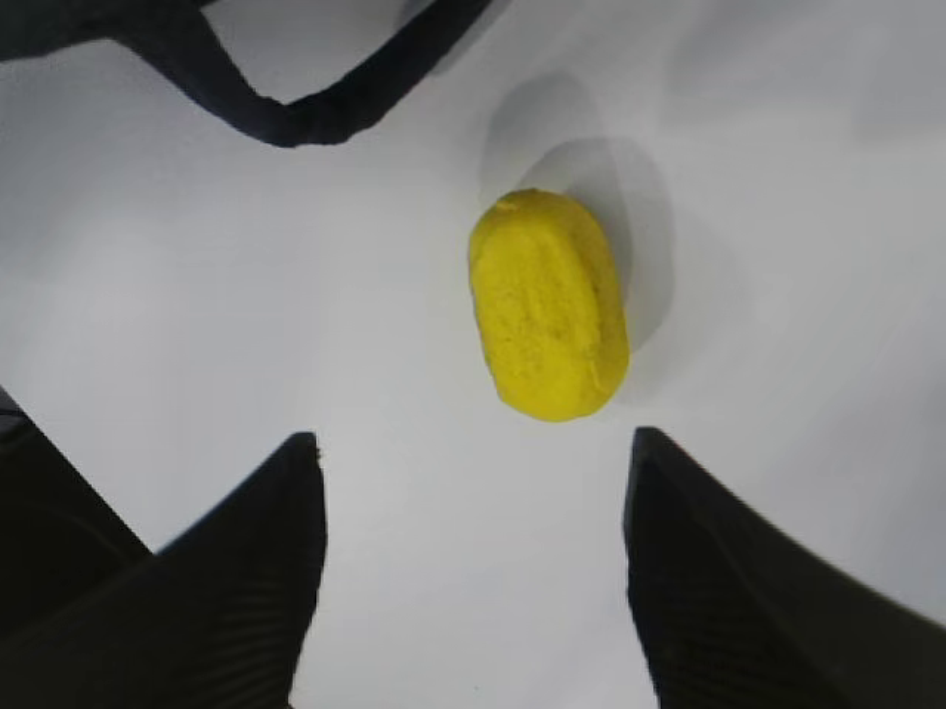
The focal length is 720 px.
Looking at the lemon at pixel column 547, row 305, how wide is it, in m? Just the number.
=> 0.041
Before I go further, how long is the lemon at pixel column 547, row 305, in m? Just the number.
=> 0.066
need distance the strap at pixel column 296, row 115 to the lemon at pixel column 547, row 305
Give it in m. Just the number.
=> 0.080
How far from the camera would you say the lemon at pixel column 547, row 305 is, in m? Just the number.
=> 0.194
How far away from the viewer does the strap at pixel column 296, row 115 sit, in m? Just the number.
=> 0.183
